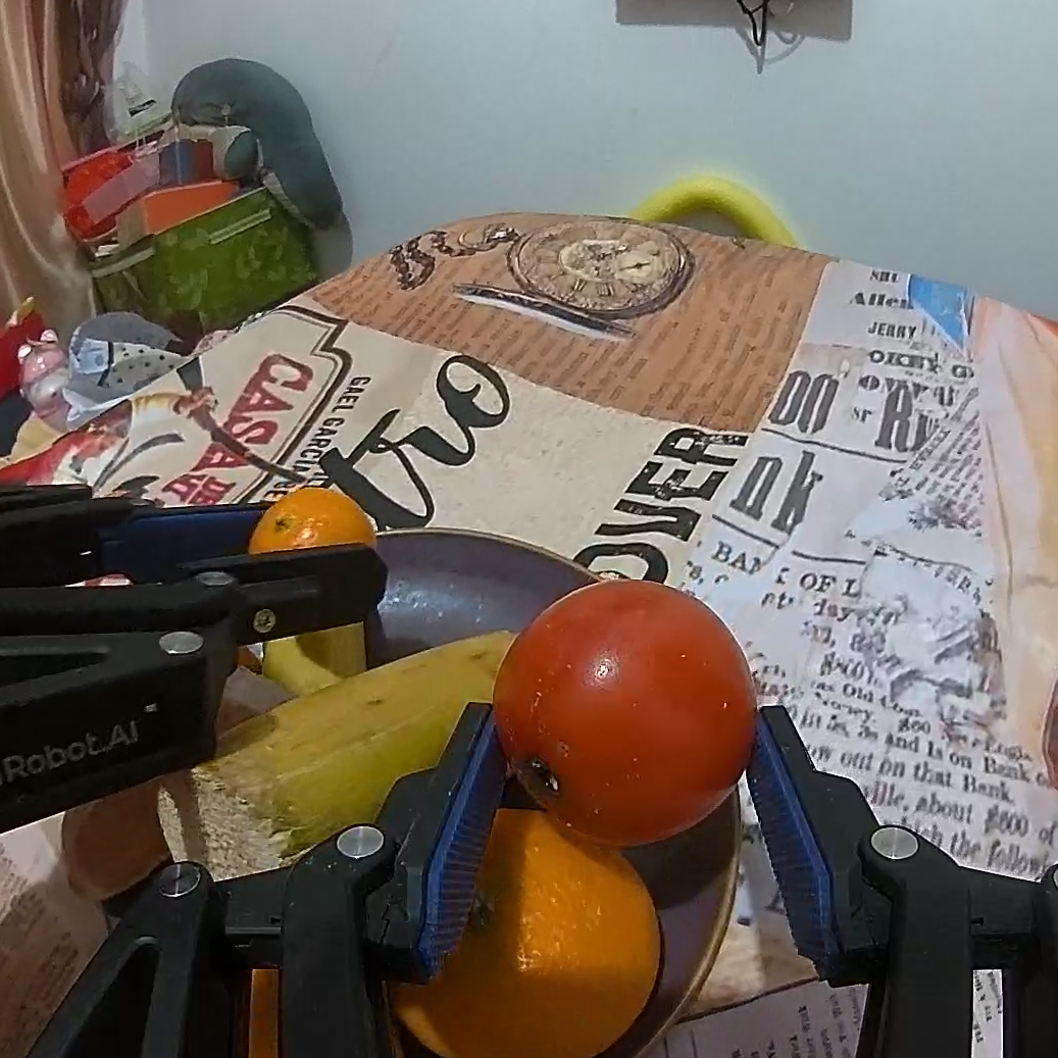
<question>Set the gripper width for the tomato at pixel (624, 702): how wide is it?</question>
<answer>4.5cm</answer>
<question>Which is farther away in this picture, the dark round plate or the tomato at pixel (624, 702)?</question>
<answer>the dark round plate</answer>
